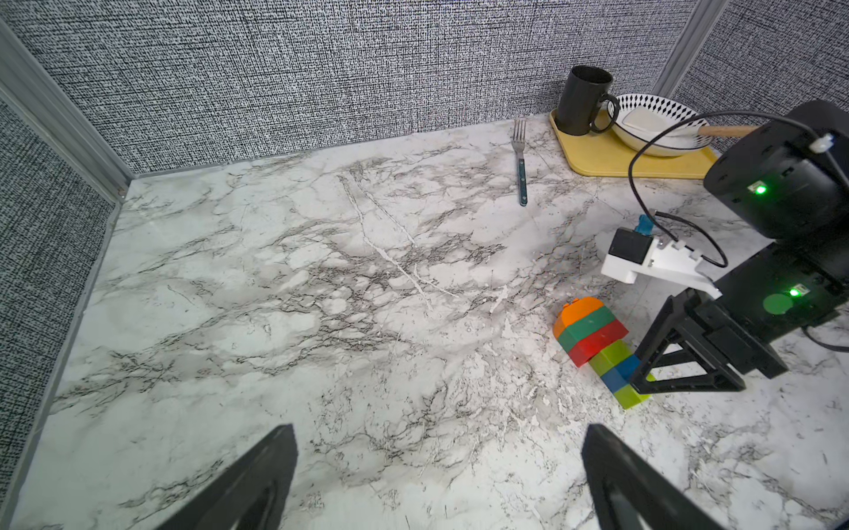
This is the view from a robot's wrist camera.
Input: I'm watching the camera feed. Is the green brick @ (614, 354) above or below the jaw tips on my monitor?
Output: above
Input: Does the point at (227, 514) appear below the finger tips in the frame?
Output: yes
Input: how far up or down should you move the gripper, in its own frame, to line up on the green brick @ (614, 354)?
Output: down: 12.8 cm
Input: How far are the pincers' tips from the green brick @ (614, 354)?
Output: 29.3 cm
